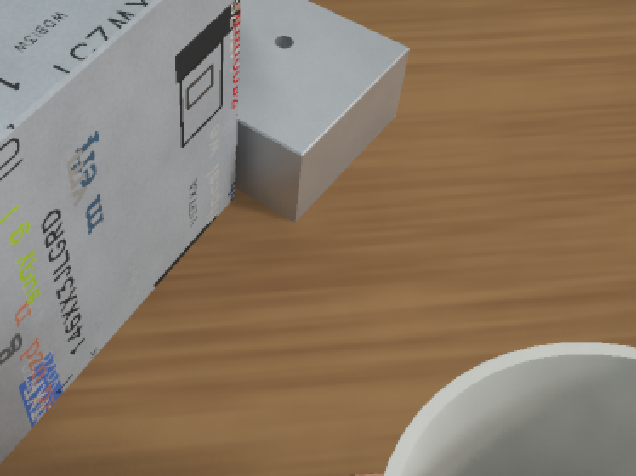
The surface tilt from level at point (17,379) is 90 degrees.
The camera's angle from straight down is 39 degrees.
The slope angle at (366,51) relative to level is 0 degrees.
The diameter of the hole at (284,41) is 0.5 centimetres.
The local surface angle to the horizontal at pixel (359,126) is 90 degrees.
